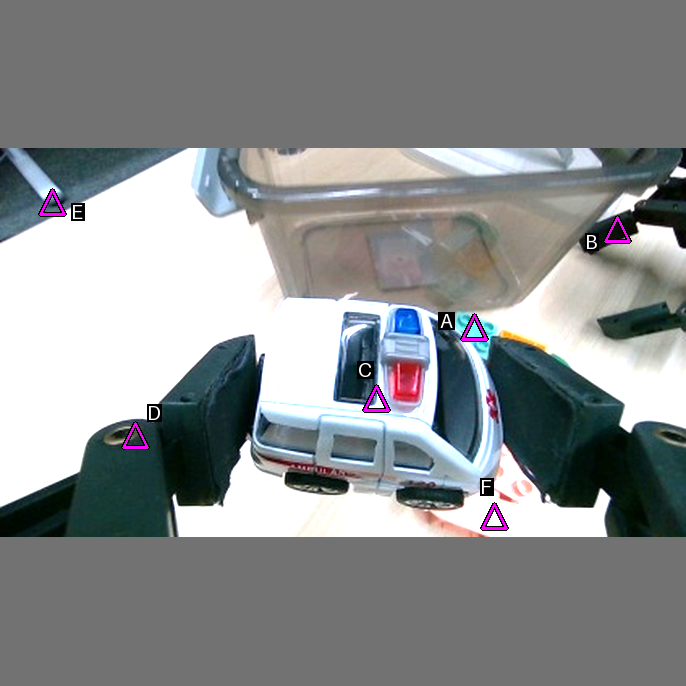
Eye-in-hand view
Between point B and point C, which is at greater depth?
point B
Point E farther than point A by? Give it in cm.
109.6 centimeters
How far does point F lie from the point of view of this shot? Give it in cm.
17.7 centimeters
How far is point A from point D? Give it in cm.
23.3 centimeters
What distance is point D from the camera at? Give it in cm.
6.4 centimeters
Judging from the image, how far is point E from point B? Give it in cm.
177.5 centimeters
